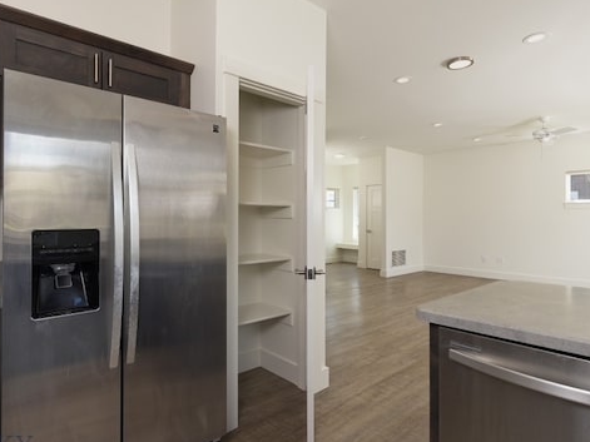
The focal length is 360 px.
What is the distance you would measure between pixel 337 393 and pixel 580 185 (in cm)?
643

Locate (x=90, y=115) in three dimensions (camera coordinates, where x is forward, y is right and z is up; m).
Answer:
(1.40, -0.83, 0.43)

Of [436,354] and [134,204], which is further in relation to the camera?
[134,204]

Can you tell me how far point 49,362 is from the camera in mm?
1324

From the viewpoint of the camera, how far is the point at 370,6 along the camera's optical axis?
2557mm

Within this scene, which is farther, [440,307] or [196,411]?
[196,411]

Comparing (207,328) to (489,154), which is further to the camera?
(489,154)

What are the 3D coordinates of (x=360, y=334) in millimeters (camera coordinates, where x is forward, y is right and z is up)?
(3892, 692, -1223)

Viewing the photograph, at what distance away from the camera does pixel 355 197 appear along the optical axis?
9901mm

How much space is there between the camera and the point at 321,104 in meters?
2.65

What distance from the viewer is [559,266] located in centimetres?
670

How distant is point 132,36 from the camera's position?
90.9 inches

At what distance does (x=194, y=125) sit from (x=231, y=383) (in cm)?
145

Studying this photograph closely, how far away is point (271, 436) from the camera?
2103 mm

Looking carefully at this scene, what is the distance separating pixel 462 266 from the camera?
7861 millimetres

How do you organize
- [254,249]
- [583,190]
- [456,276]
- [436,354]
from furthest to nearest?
[456,276] > [583,190] > [254,249] > [436,354]

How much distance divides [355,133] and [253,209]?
3912 millimetres

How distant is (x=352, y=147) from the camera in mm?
7531

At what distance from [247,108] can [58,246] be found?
6.42 feet

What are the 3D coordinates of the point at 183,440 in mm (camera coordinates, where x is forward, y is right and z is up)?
(1697, -533, -1039)

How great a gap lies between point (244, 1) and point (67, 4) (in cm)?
106

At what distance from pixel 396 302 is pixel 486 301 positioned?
13.7 feet

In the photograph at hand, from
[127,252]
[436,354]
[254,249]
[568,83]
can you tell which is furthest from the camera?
[568,83]
